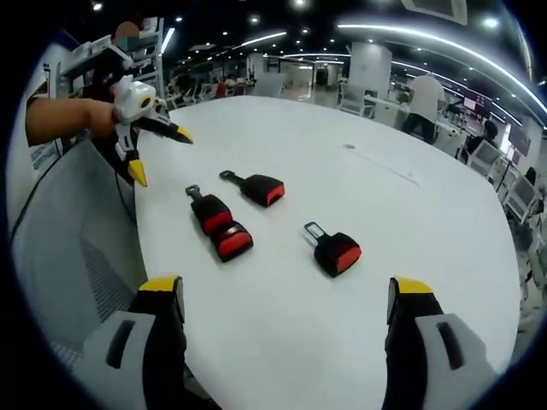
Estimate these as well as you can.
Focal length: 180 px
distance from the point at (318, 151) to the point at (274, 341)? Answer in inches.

20.7 inches

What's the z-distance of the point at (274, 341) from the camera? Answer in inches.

6.1 inches

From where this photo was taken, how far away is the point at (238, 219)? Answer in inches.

11.8 inches

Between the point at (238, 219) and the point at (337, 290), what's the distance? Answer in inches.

7.6 inches

